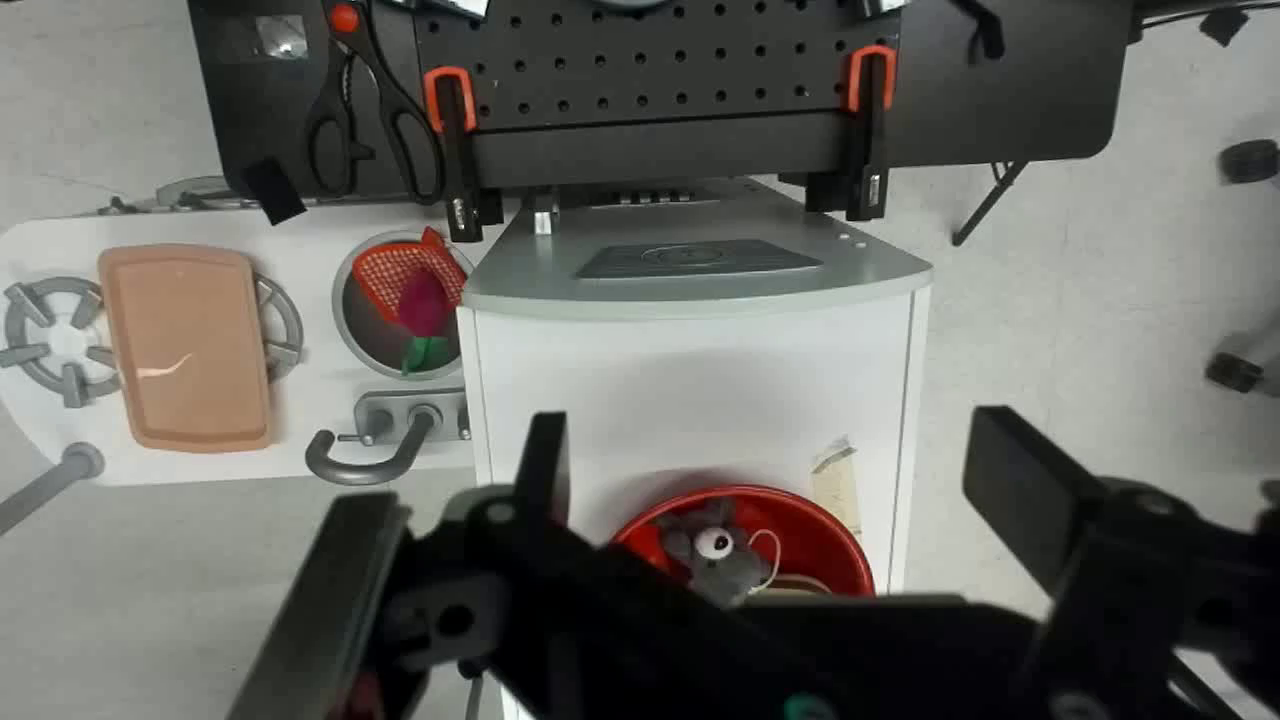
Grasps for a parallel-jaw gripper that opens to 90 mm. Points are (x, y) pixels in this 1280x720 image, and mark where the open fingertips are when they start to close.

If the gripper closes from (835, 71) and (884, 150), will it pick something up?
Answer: No

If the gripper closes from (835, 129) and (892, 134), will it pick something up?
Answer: Yes

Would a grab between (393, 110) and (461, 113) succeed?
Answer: No

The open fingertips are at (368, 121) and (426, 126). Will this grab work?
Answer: No

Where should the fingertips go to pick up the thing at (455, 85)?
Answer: [[432, 157], [488, 156]]

